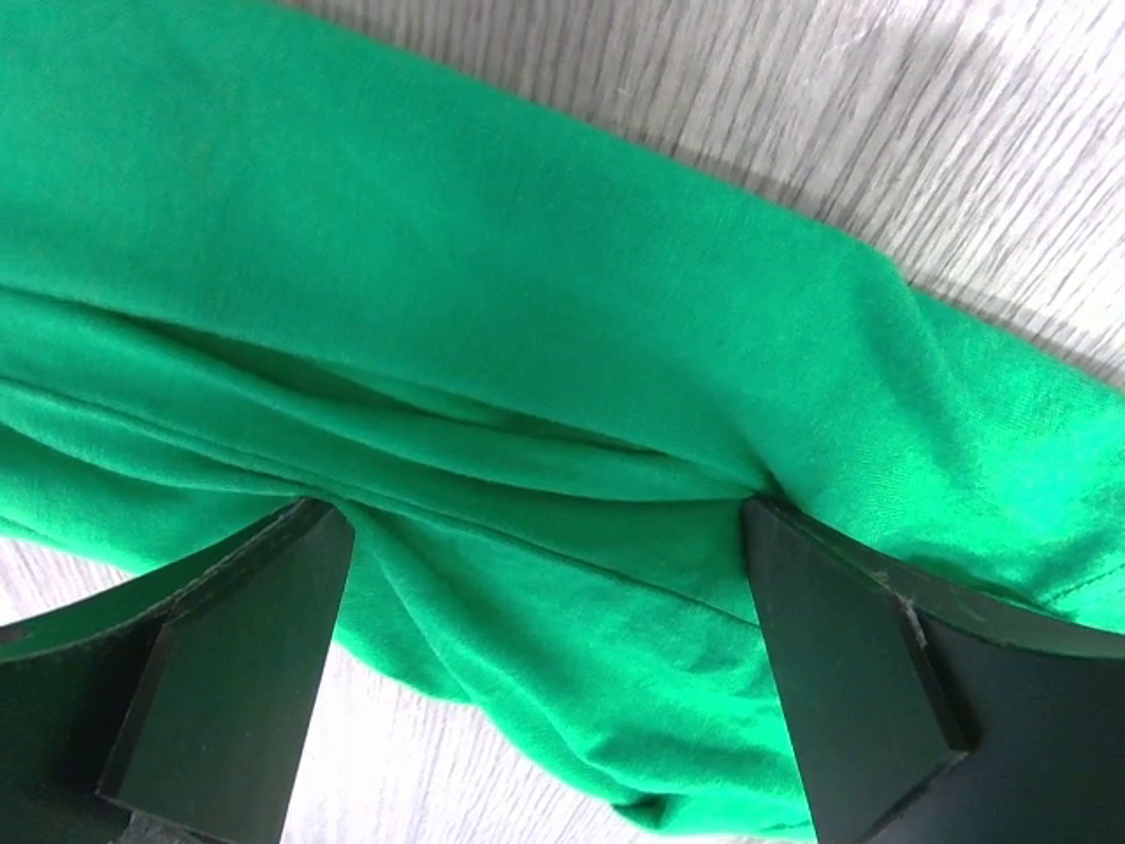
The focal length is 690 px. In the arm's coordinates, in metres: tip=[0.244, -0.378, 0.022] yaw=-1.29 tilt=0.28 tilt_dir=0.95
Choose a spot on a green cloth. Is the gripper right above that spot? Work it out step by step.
Green cloth: pixel (310, 264)
Spot straight below the gripper: (548, 510)
Offset right in the picture ≈ -0.041 m
Offset up in the picture ≈ 0.056 m
Picture right, in the arm's axes = (cos(yaw), sin(yaw)) = (cos(-1.29), sin(-1.29)) = (0.277, -0.961)
Picture up, in the arm's axes = (-sin(yaw), cos(yaw)) = (0.961, 0.277)
Move = offset right · picture right + offset up · picture up = -0.041 · (0.277, -0.961) + 0.056 · (0.961, 0.277) = (0.042, 0.055) m
Target = tip + move = (0.244, -0.378) + (0.042, 0.055) = (0.286, -0.323) m
Length of the move = √(0.042² + 0.055²) = 0.069 m
Lined up (within 0.02 m)? 0.069 ≥ 0.02, so no
